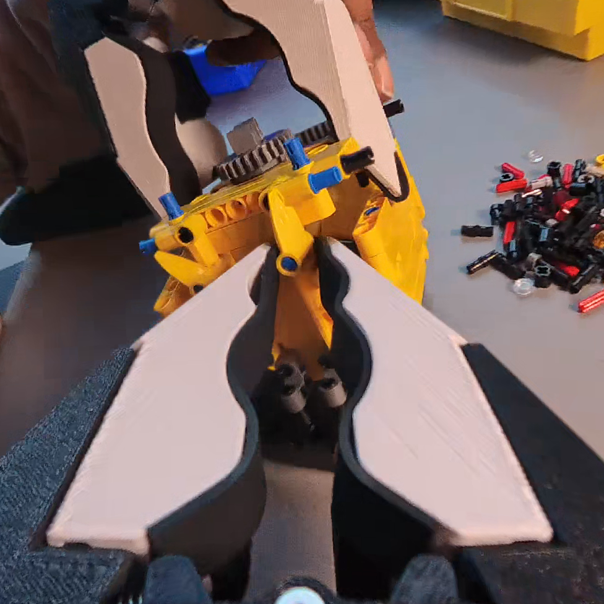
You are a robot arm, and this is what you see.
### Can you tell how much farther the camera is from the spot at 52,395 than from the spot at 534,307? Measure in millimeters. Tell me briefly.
Estimated 62 mm.

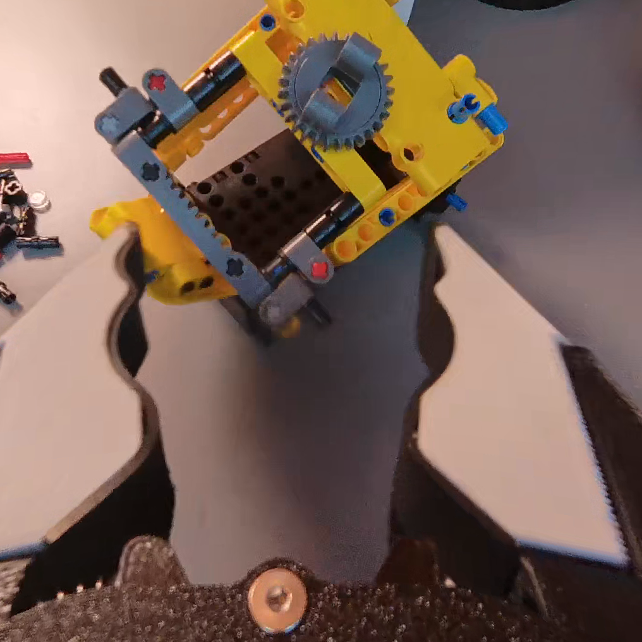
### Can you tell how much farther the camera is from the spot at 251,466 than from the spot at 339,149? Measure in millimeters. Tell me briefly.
Estimated 44 mm.

